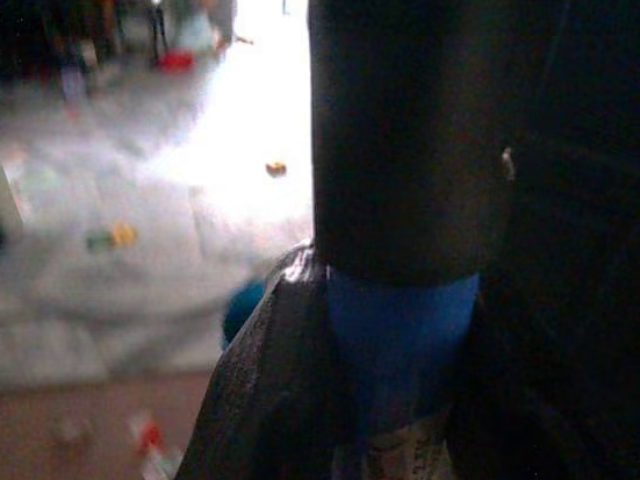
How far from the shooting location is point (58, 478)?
89.2 cm

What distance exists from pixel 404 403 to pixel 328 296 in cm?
2.0

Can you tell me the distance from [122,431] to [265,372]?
3.431ft

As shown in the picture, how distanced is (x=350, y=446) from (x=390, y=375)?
1.9 cm

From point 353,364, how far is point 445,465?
0.153ft

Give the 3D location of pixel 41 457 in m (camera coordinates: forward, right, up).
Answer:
(0.917, -0.522, -0.407)

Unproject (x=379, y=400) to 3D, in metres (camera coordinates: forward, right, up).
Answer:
(0.071, 0.009, -0.024)

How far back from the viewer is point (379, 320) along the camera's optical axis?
0.208 feet

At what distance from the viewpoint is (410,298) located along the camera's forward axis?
0.060m

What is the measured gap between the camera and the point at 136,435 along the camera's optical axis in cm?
95.9

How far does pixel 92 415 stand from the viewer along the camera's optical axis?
987 mm

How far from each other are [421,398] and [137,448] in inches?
40.03

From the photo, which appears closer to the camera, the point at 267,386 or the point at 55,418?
the point at 267,386

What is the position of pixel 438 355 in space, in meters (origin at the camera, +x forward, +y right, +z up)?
(0.066, 0.017, -0.016)

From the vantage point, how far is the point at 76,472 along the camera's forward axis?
90.0 centimetres

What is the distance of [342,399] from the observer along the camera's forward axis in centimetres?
7.3

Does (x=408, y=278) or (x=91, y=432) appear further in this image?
(x=91, y=432)

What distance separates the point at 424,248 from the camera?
57 mm

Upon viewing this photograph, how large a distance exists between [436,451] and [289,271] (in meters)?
0.039

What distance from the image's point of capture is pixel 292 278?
7.5 cm
